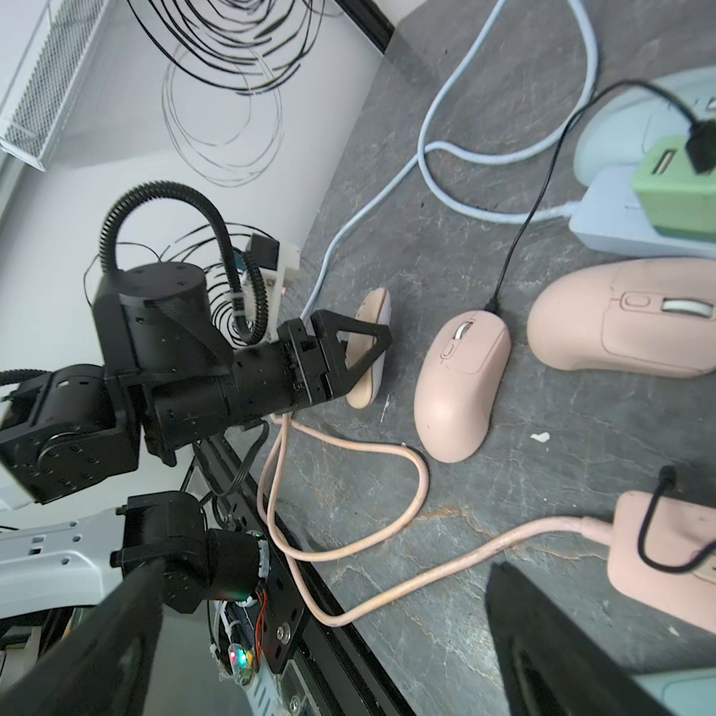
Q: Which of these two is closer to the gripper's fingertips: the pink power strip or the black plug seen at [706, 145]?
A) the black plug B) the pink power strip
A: B
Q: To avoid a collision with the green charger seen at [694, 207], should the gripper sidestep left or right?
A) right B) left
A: B
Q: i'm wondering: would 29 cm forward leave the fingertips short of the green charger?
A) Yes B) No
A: B
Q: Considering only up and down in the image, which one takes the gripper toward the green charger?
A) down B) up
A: B
